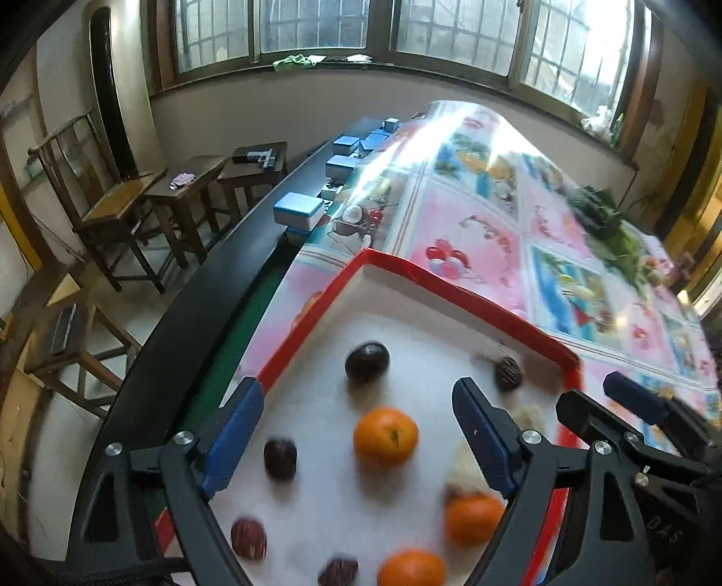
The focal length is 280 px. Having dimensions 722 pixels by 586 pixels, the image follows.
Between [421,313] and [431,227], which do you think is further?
[431,227]

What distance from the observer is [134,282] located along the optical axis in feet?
3.732

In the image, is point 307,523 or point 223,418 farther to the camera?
point 307,523

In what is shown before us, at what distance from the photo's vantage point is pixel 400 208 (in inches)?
10.06

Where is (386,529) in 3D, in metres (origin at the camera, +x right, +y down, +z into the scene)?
(0.016, 0.129, 0.120)

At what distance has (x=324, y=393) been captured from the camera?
0.168m

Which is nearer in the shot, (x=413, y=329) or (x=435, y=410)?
(x=435, y=410)

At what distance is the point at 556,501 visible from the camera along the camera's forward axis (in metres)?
0.109

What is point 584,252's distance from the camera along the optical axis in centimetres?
30.1

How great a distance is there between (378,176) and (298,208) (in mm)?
98

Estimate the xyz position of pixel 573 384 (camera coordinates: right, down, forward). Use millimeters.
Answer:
(166, 62, 161)

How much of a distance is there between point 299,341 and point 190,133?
1693 mm

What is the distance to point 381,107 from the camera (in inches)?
38.90

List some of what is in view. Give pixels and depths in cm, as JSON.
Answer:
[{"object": "round orange tangerine", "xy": [386, 437], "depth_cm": 12.7}]

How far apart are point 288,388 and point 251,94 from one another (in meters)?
1.450

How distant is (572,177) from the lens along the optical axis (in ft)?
3.047

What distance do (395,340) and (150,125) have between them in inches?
70.77

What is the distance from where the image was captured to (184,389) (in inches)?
6.39
